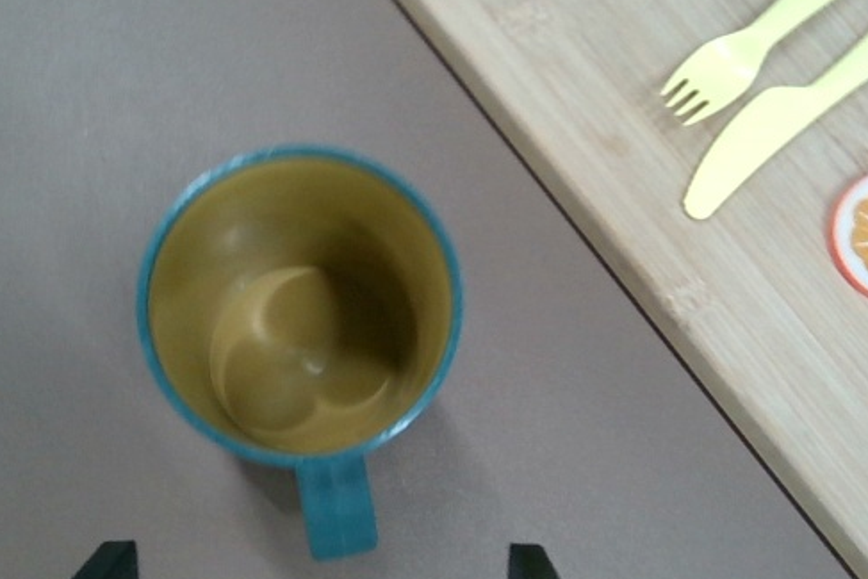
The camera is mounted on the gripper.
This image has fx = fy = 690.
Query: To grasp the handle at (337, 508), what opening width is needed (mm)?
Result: Roughly 18 millimeters.
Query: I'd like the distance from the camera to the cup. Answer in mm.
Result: Roughly 272 millimeters.
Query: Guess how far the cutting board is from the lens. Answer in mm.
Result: Roughly 293 millimeters.
